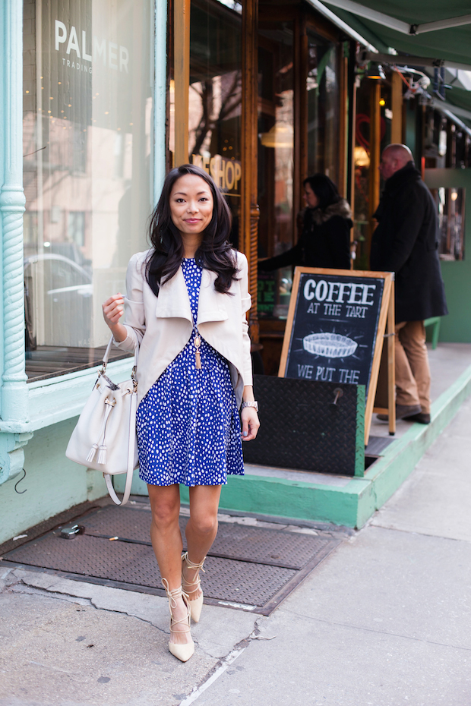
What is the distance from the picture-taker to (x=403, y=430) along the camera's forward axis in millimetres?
5500

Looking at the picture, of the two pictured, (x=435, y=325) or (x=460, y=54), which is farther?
(x=435, y=325)

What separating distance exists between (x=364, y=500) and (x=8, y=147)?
8.29ft

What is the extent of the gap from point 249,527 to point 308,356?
1344 mm

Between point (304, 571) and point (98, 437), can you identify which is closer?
point (98, 437)

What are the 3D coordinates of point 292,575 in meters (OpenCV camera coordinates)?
(0.26, 1.02, 3.48)

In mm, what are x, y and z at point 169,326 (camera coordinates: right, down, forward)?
(-236, -93, 2701)

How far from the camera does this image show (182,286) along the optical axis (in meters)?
2.72

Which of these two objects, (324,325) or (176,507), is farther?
(324,325)

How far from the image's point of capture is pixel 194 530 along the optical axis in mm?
2805

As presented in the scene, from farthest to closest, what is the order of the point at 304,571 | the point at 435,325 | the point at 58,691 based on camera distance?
the point at 435,325
the point at 304,571
the point at 58,691

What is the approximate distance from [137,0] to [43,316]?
1.91 metres

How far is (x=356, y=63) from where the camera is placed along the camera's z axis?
7188 mm

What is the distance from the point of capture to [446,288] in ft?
34.7

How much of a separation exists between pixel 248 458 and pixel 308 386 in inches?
23.6

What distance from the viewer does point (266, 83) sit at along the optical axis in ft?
21.1

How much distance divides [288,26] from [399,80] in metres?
2.66

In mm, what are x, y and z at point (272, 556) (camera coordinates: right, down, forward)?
(179, 990, 3699)

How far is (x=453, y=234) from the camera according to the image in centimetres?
1073

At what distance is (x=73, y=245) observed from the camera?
4.22 metres

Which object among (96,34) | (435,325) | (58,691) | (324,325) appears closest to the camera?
(58,691)

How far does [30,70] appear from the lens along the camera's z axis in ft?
12.2

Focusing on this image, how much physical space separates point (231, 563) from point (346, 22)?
13.7ft
